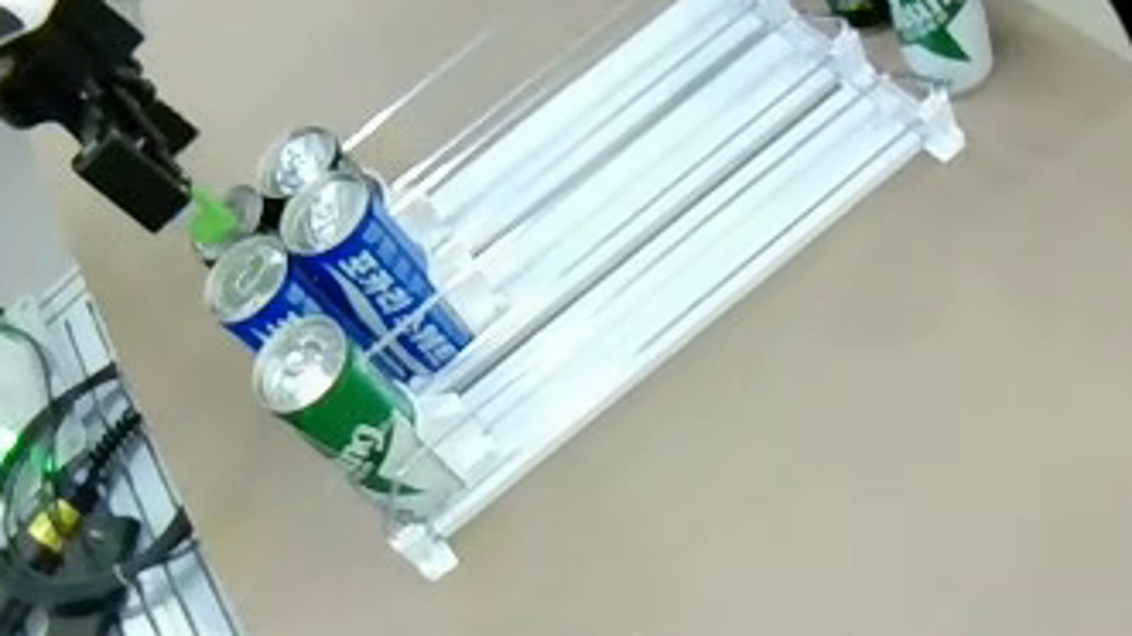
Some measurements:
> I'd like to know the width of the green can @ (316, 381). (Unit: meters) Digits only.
0.046
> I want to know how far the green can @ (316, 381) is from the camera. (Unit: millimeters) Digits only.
562
